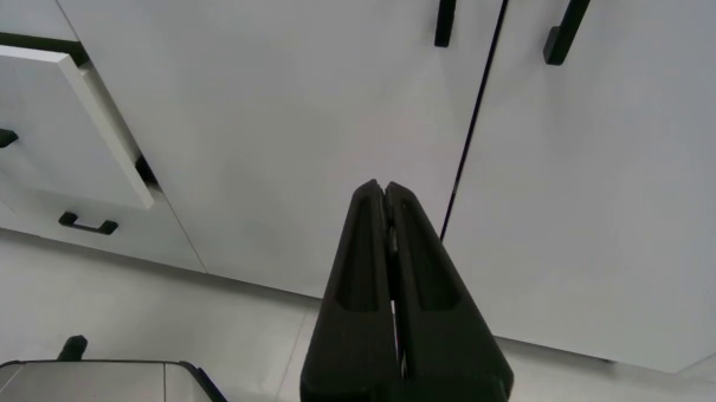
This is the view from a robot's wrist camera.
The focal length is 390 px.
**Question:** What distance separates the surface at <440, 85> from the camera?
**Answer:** 31.3 cm

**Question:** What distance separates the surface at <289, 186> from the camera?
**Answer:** 45.6 cm

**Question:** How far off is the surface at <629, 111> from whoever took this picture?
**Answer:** 29.1 cm

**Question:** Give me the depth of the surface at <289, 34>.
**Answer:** 31.8 cm

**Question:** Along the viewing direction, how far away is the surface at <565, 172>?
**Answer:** 34.4 cm

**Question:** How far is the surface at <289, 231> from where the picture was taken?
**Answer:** 52.4 cm

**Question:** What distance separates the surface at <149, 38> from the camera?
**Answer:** 35.7 cm

